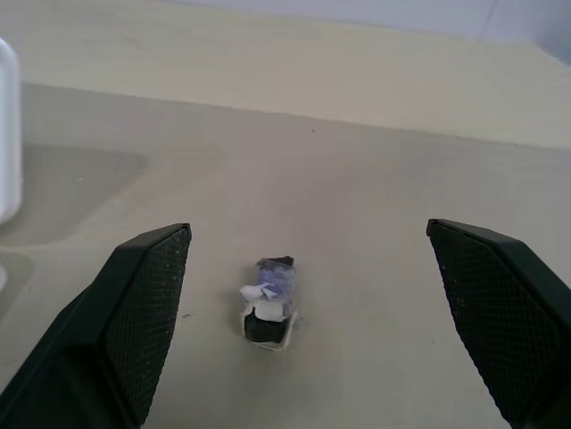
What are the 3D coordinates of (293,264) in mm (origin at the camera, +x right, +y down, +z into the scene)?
(6, 25, 173)

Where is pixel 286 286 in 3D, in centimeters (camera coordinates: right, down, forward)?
(0.3, 3.3, 16.0)

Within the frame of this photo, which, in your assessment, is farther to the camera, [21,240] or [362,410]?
[21,240]

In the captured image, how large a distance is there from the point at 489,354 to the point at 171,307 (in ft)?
0.239

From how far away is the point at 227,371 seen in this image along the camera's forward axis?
13.6 cm

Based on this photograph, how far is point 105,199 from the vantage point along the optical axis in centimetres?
20.5

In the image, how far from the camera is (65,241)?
0.176 m

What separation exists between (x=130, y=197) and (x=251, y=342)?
0.386ft

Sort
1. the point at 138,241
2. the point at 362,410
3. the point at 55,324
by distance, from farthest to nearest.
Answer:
the point at 362,410 → the point at 138,241 → the point at 55,324

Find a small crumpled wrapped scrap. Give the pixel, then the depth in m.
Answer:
(267, 313), 0.152 m

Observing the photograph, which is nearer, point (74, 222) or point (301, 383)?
point (301, 383)

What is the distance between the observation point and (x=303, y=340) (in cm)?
15.2

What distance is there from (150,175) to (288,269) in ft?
0.393

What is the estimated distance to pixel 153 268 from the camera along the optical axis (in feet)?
0.247

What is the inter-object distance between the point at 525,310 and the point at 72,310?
8.2cm

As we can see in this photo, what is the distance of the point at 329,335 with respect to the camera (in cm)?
15.4

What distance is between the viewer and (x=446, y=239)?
0.305 ft

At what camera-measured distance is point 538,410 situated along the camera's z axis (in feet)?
0.203
